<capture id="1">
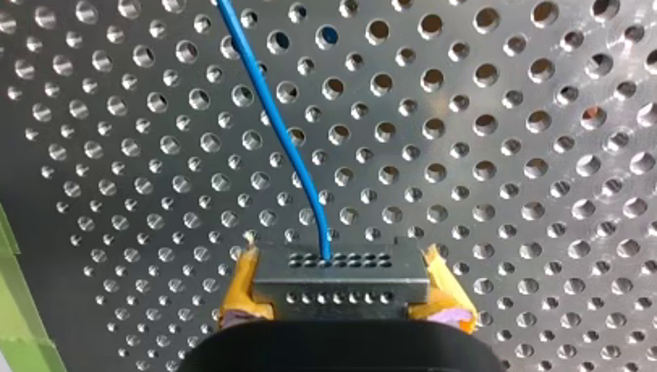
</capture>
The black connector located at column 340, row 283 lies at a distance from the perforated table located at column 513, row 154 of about 12.2 centimeters.
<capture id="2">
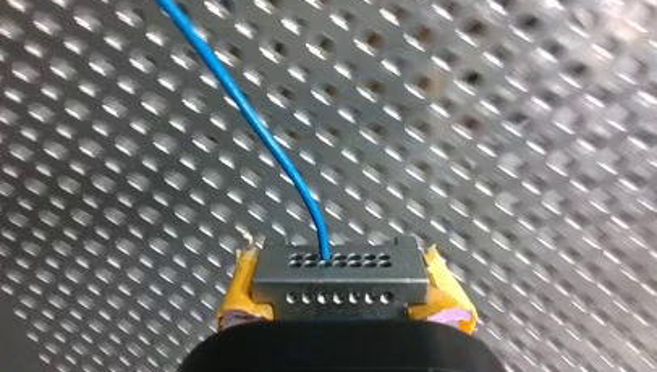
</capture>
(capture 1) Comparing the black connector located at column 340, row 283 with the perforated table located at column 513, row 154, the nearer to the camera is the black connector.
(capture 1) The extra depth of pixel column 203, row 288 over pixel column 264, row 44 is 6.4 centimeters.
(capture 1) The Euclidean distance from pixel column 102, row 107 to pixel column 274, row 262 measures 14.9 centimeters.
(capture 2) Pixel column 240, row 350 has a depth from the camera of 8.0 centimeters.
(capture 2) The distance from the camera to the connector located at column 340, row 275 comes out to 11.4 centimeters.
